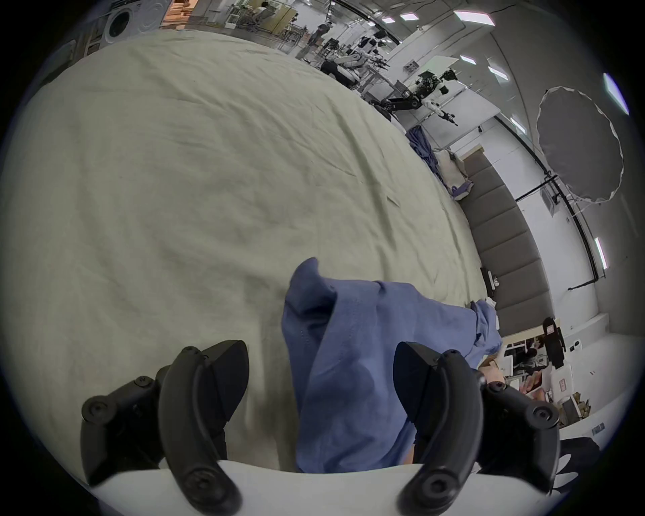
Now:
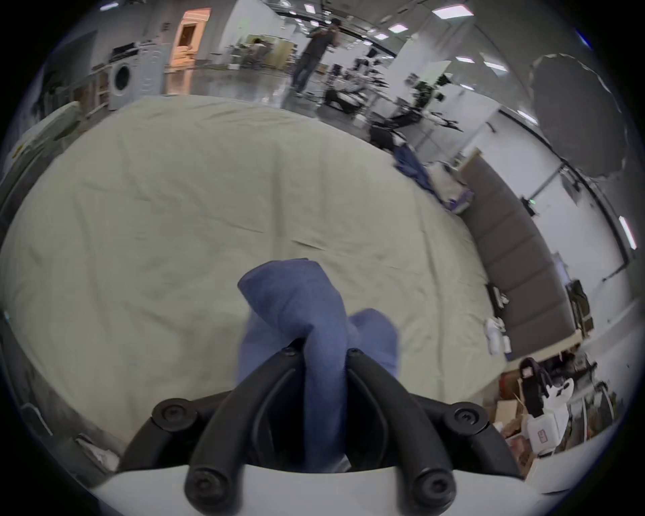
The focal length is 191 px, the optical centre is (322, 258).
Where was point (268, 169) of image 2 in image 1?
[330, 114]
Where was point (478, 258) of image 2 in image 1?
[474, 243]
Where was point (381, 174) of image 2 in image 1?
[406, 149]
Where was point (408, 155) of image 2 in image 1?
[421, 138]
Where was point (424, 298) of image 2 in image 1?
[458, 270]
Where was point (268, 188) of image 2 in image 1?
[338, 133]
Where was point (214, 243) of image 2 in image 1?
[311, 175]
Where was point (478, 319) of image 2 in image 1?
[482, 297]
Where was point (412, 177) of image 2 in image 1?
[424, 159]
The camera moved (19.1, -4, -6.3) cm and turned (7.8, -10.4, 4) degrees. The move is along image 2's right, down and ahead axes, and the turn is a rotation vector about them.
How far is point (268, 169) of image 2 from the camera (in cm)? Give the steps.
Same point in image 1: (330, 114)
Lens distortion: too large to triangulate
Depth by eye: about 42.2 cm
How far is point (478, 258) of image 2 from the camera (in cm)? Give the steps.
Same point in image 1: (474, 243)
Lens distortion: too large to triangulate
Depth by eye: about 73.2 cm
